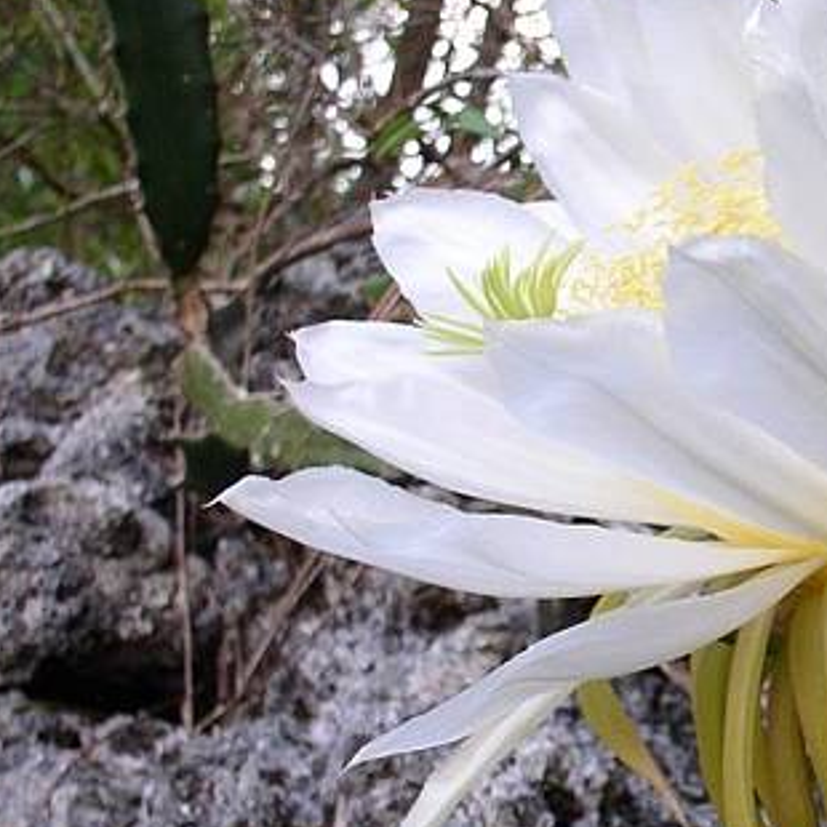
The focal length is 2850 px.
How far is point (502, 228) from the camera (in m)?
0.773
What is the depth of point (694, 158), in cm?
74.1
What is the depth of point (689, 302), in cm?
61.5
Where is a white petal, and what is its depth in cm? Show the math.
Location: (473, 542)
Edge pixels: (222, 500), (761, 564)
Size in the image = √((761 - 222)² + (564 - 500)²) = 543 px
Actual size ≈ 12.5 cm
Distance from the camera = focal length · actual size / size in the image = 2850 · 12.5 / 543 = 65.6 cm
